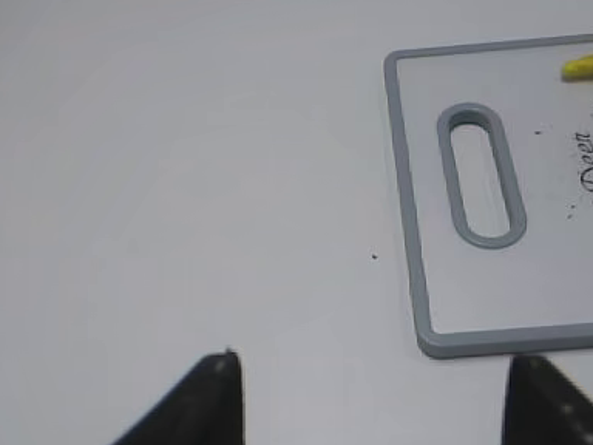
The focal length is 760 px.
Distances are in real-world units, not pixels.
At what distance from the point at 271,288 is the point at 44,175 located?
0.556 ft

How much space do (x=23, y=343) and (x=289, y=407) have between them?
0.145 meters

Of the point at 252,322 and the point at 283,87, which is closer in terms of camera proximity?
the point at 252,322

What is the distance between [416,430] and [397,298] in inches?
2.83

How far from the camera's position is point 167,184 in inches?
18.28

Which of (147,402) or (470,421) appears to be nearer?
(470,421)

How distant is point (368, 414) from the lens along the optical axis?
359mm

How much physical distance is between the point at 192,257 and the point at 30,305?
3.45 inches

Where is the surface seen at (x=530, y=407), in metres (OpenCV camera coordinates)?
(0.032, 0.025, 0.101)

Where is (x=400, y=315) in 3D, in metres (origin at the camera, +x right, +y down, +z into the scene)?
(0.054, 0.048, 0.390)

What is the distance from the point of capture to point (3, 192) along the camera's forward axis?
1.562 feet

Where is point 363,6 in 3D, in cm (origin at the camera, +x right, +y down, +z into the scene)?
(4.9, -15.8, 55.1)

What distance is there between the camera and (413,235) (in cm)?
41.2

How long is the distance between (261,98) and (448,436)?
0.255 meters

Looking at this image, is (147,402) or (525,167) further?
(525,167)

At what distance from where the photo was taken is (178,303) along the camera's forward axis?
0.411 meters

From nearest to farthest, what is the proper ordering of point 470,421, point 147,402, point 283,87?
point 470,421 → point 147,402 → point 283,87

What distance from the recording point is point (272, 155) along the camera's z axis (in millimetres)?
470

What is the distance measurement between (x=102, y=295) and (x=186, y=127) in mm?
129

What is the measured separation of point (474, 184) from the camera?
432mm

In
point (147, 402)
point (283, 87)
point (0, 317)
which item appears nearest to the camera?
point (147, 402)

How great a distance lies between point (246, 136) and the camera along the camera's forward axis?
1.584 ft

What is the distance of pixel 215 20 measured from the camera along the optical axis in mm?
559
